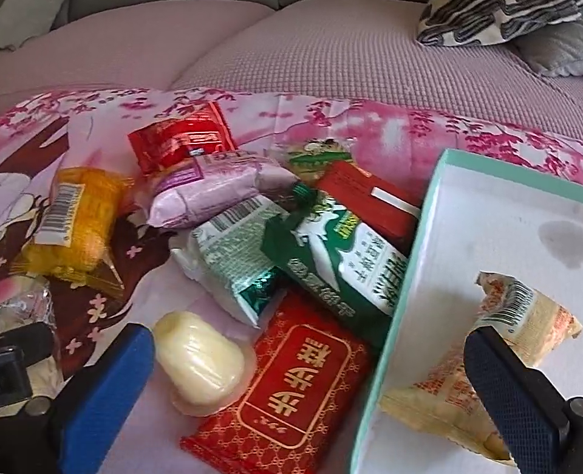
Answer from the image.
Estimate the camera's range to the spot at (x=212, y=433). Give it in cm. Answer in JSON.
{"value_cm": 14.5}
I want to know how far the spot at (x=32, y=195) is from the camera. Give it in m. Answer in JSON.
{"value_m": 0.268}
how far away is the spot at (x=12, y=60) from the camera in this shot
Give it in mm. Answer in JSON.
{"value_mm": 673}
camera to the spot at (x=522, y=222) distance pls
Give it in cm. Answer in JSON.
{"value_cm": 22.9}
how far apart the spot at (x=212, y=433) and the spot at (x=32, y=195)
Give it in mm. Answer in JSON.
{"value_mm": 257}
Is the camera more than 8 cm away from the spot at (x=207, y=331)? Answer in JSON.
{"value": true}
